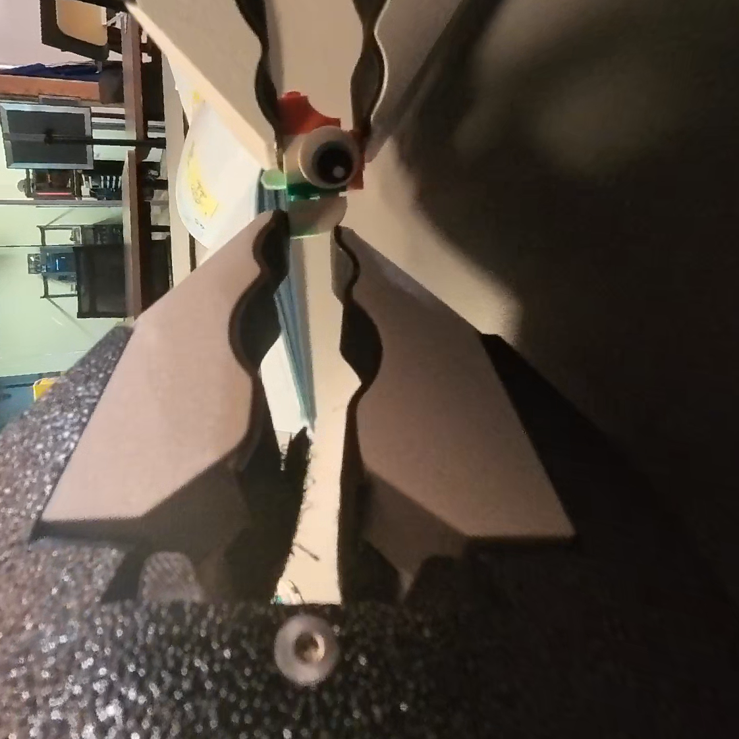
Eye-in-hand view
(1) I need the actual distance from point x=97, y=65 to point x=615, y=407, not the on-screen one. (Unit: millimeters)
Solution: About 5498 mm
(2) Tell me how much more distant point x=460, y=139 is than point x=164, y=30. (Unit: millimeters)
Solution: About 31 mm
(3) What is the Euclidean distance between point x=164, y=30 and point x=460, y=139? (Unit: millimeters)
Solution: About 69 mm
